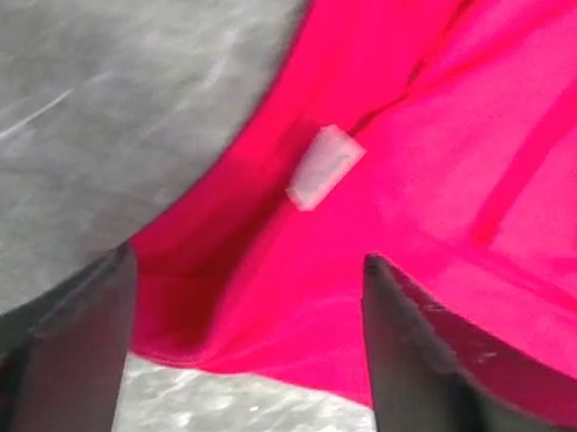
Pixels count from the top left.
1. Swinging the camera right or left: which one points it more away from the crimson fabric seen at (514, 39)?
Left.
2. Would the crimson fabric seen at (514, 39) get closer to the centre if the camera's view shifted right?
Yes.
